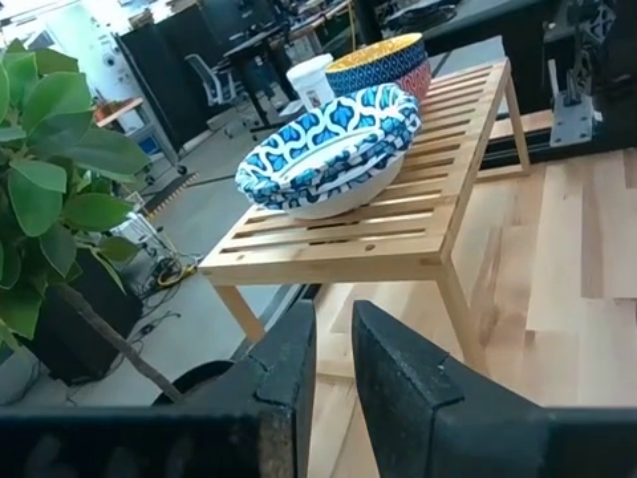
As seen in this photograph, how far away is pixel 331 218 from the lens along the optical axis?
0.401 metres

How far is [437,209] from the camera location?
344mm

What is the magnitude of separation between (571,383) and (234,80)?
5.578 metres

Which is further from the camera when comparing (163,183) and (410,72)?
(163,183)

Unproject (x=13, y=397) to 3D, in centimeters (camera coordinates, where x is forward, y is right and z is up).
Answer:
(250.2, -186.9, -97.3)

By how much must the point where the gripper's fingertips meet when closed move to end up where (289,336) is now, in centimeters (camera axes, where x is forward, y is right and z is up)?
(-2.7, -0.9, 0.1)

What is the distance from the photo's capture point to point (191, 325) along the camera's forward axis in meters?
2.377

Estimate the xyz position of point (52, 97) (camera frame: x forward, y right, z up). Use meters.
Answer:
(0.207, -0.133, 0.071)

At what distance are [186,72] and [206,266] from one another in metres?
5.759

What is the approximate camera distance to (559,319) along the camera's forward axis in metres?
0.418

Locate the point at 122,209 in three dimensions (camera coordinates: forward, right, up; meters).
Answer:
(0.242, -0.113, 0.017)

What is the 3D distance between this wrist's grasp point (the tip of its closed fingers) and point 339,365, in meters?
0.385

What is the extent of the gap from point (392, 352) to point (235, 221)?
336.2 centimetres

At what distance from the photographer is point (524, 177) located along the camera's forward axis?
2.066 ft

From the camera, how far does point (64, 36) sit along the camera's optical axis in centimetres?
484.1

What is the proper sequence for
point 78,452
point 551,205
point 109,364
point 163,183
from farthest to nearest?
point 163,183 → point 109,364 → point 551,205 → point 78,452

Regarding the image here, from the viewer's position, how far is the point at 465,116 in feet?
1.528

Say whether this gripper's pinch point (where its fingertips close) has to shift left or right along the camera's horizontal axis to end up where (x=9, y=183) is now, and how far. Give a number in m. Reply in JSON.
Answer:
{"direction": "left", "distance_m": 0.135}

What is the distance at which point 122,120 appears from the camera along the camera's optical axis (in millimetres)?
4946

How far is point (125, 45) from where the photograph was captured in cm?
508.3

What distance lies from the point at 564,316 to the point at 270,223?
29.9 cm

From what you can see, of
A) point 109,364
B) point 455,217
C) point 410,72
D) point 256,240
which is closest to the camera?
point 455,217

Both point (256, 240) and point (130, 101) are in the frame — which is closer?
point (256, 240)

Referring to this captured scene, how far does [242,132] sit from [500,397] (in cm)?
573.5

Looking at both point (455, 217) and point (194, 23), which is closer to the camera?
point (455, 217)

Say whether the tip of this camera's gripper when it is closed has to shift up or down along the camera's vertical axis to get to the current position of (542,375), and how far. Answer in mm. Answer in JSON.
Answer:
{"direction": "down", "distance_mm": 97}

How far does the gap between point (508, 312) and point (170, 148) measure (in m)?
5.464
